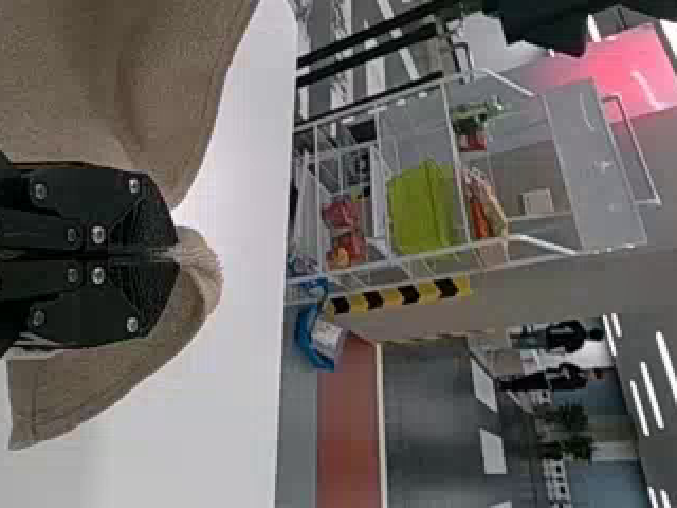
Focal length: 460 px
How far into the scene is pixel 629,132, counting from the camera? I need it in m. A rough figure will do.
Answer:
Around 1.98 meters.
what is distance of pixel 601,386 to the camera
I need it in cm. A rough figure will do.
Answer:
Around 1249 centimeters.
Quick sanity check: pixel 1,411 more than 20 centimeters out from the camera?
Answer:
Yes.
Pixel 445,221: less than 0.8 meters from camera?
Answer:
No.
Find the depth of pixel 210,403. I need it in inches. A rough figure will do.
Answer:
Around 17 inches.
